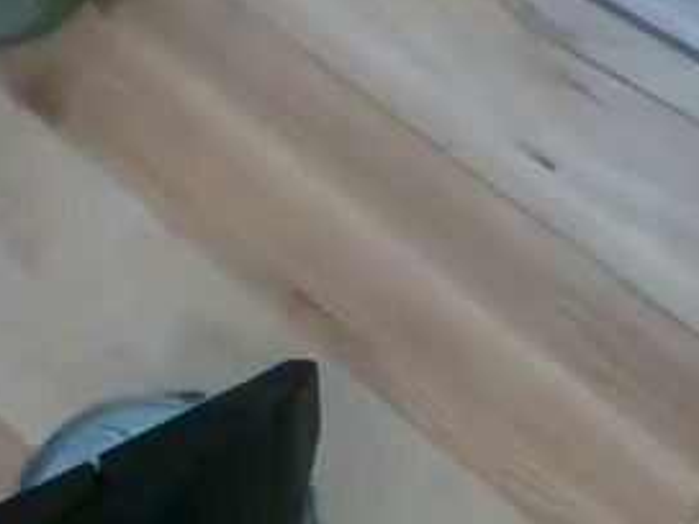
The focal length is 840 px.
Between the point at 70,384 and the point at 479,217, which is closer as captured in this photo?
the point at 479,217

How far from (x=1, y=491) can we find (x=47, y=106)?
134 millimetres

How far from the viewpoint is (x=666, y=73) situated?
0.846 feet

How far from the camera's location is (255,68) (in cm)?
30.1

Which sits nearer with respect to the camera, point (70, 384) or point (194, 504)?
point (194, 504)

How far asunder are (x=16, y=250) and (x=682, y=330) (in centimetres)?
23.0

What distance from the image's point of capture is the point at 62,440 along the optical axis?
0.270 metres

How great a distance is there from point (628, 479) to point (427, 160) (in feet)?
0.398

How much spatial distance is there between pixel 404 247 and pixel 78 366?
0.392 feet

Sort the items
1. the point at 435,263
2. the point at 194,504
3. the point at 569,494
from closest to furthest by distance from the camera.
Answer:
the point at 194,504 → the point at 569,494 → the point at 435,263

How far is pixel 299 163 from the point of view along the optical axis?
0.292m

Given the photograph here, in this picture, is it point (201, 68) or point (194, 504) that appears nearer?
point (194, 504)

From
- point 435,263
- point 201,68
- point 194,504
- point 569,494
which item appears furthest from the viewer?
point 201,68

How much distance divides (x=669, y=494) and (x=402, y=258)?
0.113 meters

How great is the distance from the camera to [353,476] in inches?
10.83

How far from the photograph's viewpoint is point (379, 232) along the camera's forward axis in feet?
0.923

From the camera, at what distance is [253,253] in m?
0.294

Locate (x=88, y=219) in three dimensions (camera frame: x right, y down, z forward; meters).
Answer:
(-0.088, -0.015, 0.313)

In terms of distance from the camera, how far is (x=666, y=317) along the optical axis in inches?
9.87

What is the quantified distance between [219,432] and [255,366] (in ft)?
0.671

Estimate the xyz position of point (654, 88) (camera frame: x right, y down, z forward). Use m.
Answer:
(0.099, -0.057, 0.259)

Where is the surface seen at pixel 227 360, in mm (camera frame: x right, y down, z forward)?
(-39, 33, 292)

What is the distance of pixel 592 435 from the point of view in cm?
25.4
